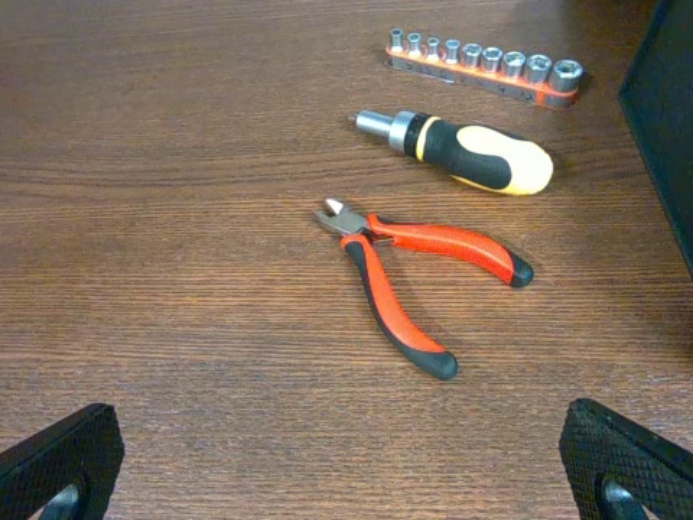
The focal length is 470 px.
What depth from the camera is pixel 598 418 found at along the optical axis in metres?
0.08

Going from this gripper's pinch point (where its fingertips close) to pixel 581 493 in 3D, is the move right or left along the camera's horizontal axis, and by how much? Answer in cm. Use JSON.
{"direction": "right", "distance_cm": 4.6}

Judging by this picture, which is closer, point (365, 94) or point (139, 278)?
point (139, 278)

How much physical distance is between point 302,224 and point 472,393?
0.12 meters

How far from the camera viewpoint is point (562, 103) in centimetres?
27.3

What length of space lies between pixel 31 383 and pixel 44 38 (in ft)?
1.02

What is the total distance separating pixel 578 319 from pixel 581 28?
0.716ft

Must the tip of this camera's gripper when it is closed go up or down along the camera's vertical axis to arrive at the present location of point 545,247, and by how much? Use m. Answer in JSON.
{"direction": "up", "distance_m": 0.040}

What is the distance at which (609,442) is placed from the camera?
0.260 feet

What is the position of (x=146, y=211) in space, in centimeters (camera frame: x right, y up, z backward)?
(-11.5, 2.8, -26.9)

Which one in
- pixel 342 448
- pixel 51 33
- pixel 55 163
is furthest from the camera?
pixel 51 33

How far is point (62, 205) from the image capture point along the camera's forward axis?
28.0cm

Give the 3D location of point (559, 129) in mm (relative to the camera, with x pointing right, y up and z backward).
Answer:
(122, 75, -268)

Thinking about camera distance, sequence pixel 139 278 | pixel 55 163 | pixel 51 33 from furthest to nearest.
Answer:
1. pixel 51 33
2. pixel 55 163
3. pixel 139 278

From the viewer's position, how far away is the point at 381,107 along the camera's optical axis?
293mm

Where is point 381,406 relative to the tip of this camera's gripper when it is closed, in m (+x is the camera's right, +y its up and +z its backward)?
(0.016, -0.028, -0.102)

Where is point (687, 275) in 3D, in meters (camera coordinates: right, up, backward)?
(0.155, -0.007, -0.212)

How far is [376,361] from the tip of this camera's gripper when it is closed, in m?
0.11

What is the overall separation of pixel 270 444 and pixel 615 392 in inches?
5.62

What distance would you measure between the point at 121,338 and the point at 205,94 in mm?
179

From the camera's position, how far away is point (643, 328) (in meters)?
0.20

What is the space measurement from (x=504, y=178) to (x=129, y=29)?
32.9 cm

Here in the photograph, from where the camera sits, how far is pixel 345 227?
236mm

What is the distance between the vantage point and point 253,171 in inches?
10.90

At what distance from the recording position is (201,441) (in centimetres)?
19.7

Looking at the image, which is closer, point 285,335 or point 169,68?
point 285,335
